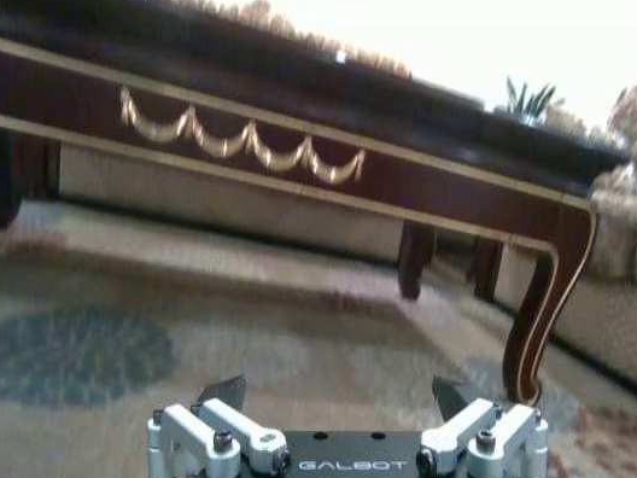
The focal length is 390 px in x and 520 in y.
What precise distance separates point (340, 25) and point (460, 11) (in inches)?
35.84

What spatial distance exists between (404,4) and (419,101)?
2.30 meters

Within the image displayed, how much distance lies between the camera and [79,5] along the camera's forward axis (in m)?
0.64

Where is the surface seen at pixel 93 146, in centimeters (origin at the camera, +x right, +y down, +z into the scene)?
(-39.2, -12.0, 68.3)

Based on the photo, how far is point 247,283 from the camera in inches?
52.76

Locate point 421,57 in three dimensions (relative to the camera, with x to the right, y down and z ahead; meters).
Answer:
(0.755, -0.987, 2.853)

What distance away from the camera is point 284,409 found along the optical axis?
728 millimetres

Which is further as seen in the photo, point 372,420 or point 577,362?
point 577,362

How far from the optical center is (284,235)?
1931mm

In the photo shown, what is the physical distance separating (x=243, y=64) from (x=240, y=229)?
1.22 m

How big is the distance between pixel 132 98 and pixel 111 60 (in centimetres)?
5.4

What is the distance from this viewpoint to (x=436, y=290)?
1.84 meters

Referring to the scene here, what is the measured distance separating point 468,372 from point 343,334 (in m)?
0.36

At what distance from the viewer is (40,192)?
5.440 feet

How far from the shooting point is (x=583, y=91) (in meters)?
3.10

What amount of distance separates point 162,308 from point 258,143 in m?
0.48

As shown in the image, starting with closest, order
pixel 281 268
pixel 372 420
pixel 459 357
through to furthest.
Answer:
1. pixel 372 420
2. pixel 459 357
3. pixel 281 268

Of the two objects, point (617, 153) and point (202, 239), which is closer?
point (617, 153)

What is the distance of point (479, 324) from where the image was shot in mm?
1504

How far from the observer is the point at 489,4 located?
291.0 centimetres

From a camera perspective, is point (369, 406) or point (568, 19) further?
point (568, 19)

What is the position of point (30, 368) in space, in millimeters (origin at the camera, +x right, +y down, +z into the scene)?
(-504, 171, 674)

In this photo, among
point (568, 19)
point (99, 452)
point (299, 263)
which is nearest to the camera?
point (99, 452)
